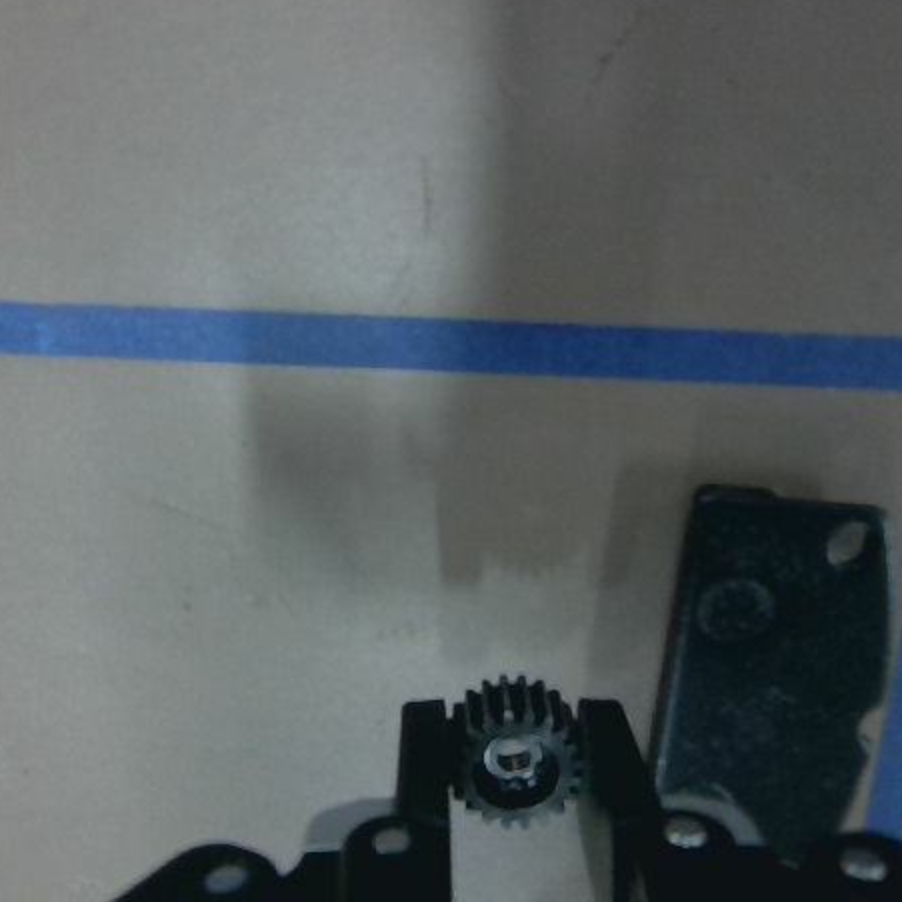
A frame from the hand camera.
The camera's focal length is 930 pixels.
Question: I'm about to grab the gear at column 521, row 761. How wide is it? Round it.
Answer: approx. 0.02 m

